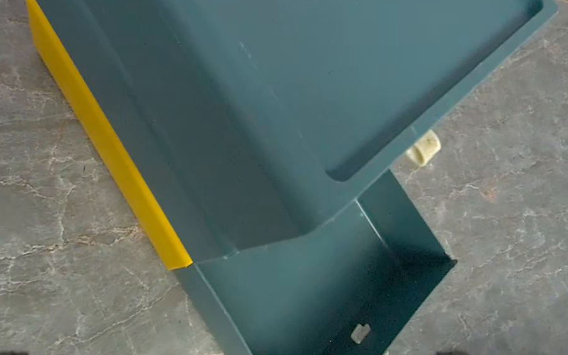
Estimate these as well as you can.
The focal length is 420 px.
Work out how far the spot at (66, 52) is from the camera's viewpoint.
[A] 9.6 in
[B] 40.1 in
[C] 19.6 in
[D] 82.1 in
A
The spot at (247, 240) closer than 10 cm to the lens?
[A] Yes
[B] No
B
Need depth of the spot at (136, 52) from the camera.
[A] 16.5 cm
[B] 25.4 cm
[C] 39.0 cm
A
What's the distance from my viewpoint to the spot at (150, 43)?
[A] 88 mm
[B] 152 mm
B
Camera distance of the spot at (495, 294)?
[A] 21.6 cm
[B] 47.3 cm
B
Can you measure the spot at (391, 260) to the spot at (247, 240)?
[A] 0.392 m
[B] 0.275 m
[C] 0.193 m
B
